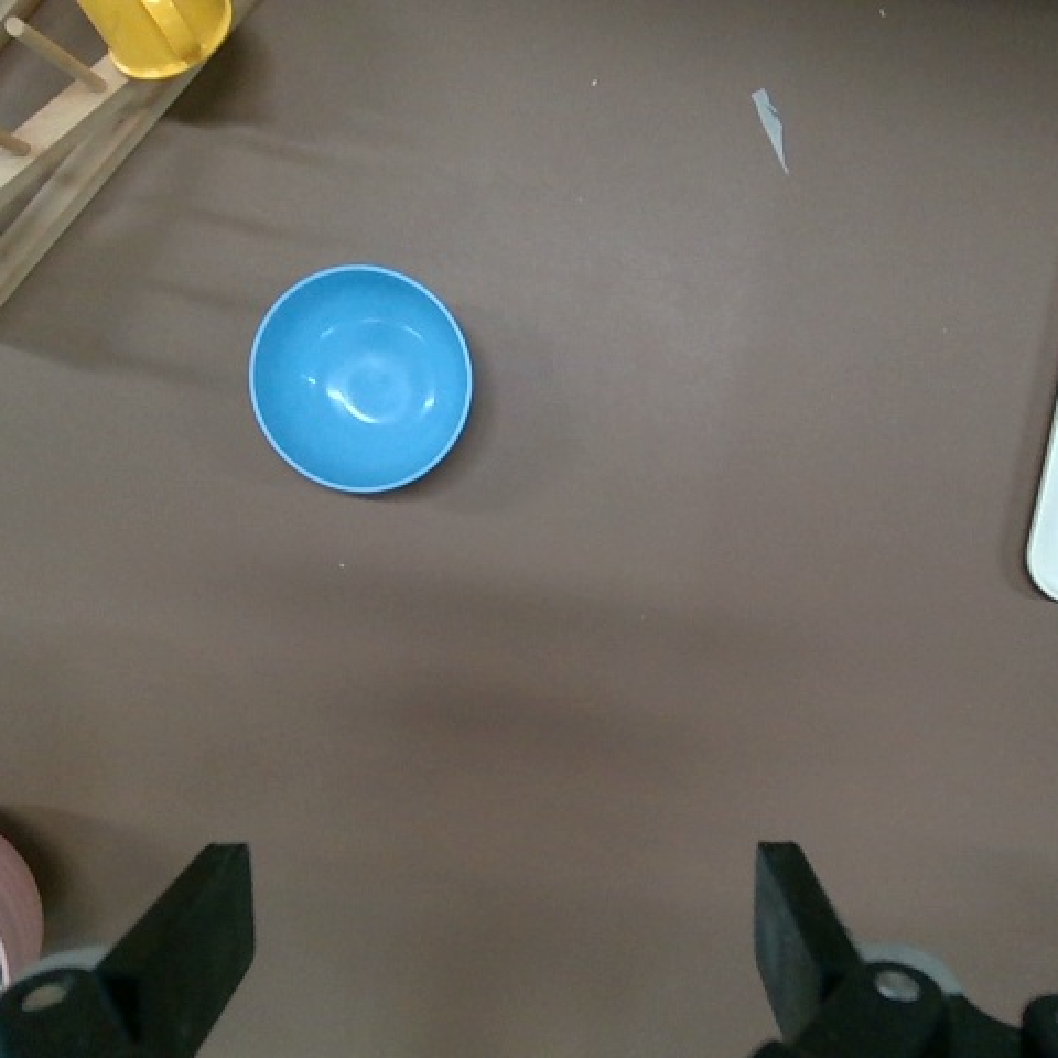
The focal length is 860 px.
Q1. is a 11 in opening between the fingers too small for the blue bowl located at (360, 362)? (Y/N)
A1. N

Q2. Does the blue bowl located at (360, 362) need moving right or left to be centred horizontally in the frame?
A2. right

